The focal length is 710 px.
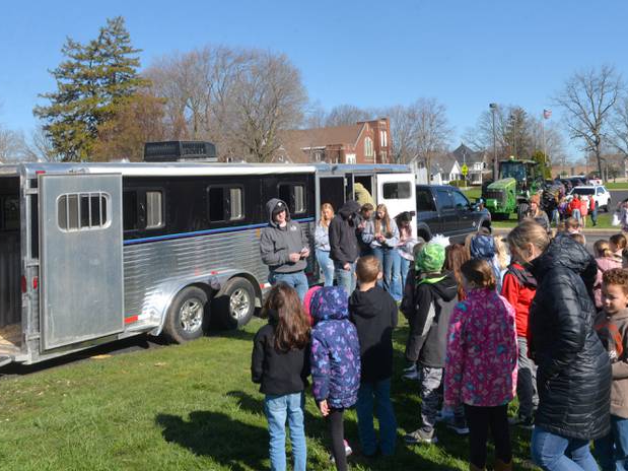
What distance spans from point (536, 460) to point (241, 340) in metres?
6.34

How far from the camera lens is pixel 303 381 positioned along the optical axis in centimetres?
474

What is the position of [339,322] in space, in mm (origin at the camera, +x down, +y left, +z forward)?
(575, -168, 4678)

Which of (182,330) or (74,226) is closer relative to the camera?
(74,226)

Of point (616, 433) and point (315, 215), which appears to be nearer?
point (616, 433)

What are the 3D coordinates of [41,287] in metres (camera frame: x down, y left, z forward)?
(0.58, 3.04, 7.90)

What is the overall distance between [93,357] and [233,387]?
280 cm

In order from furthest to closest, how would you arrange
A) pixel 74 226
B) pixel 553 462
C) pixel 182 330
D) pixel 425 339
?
pixel 182 330
pixel 74 226
pixel 425 339
pixel 553 462

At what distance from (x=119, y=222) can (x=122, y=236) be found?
0.18 m

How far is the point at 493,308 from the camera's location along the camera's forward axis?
4437mm

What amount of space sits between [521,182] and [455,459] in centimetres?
3335

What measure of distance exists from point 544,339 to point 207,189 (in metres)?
7.14

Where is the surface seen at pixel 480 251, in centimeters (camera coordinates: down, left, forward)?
(12, -129, 543)

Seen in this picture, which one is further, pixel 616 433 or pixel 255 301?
pixel 255 301

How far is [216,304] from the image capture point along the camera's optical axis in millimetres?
10382

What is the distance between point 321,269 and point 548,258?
7.46m

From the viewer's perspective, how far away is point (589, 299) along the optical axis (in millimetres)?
3812

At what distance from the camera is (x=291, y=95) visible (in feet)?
176

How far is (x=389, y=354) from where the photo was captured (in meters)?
5.13

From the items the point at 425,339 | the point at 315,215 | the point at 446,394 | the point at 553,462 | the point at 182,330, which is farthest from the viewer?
the point at 315,215

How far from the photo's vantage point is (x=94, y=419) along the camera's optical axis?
633 centimetres

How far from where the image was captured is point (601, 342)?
400 centimetres

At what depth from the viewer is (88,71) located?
46.9m
